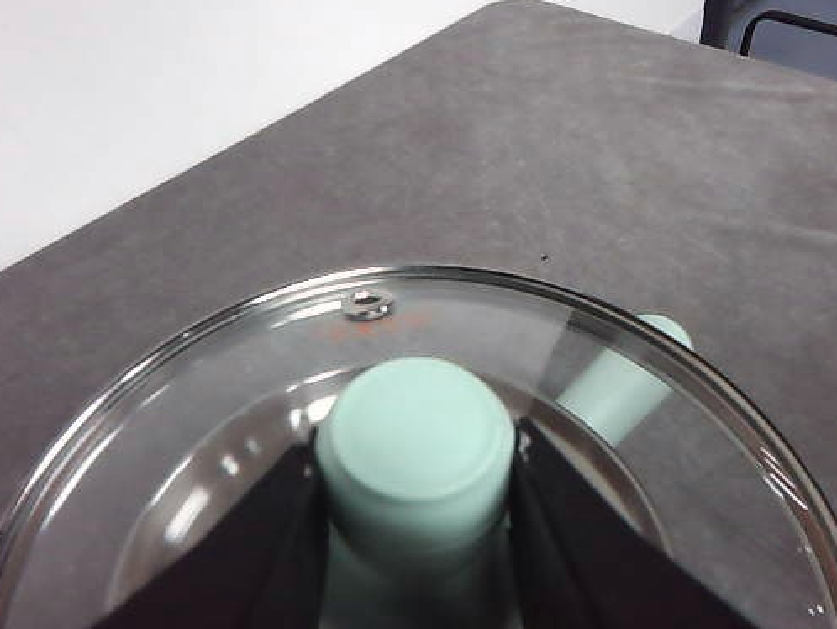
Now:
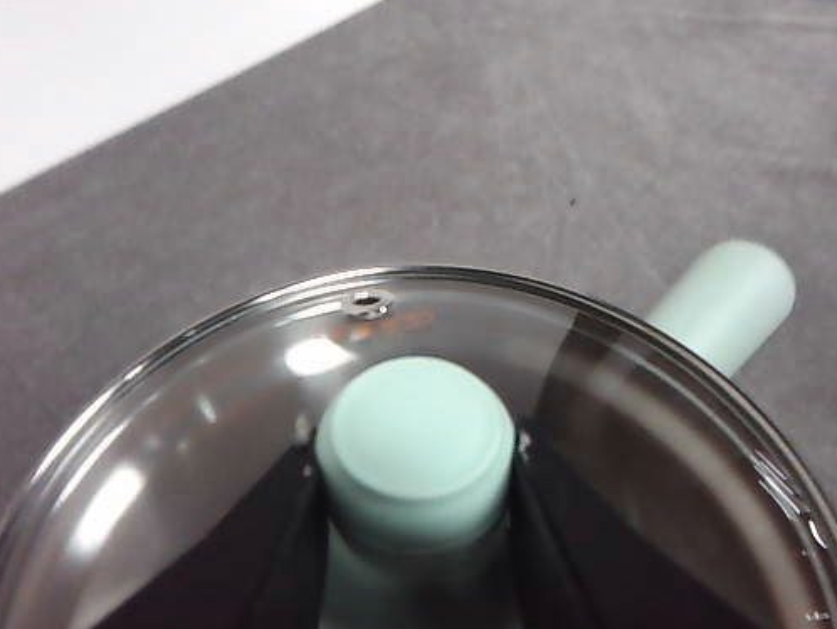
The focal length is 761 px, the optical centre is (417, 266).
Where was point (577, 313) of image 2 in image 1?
moved
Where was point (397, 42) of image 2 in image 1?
[396, 105]
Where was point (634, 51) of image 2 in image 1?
[606, 116]
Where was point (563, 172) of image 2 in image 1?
[538, 229]
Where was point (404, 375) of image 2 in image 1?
moved
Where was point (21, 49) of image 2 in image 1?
[72, 122]
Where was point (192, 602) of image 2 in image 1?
on the gripper
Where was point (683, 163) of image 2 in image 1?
[642, 223]
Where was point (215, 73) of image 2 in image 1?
[236, 133]
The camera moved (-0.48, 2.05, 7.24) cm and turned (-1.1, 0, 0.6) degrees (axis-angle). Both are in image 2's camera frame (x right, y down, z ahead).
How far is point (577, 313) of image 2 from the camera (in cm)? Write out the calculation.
Match in image 1: it moved, so can't triangulate
Depth by eye ~ 19.6 cm
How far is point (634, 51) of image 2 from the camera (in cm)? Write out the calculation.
Match in image 1: (606, 116)
Lens distortion: small
Corrected for the turn = (606, 116) rotated by (1.1, 0, -0.6) degrees = (605, 99)
Disparity in y = 99 - 51 = 48 px
Pixels from centre = 99 - 266 = -167 px
Depth = (focal length * move down - pixels from centre * move ahead) / disparity = (761 * 2.05 - (-167) * 7.24) / 48 = (1560.05 - (-1209.08)) / 48 = 2769.13 / 48 = 57.7 cm
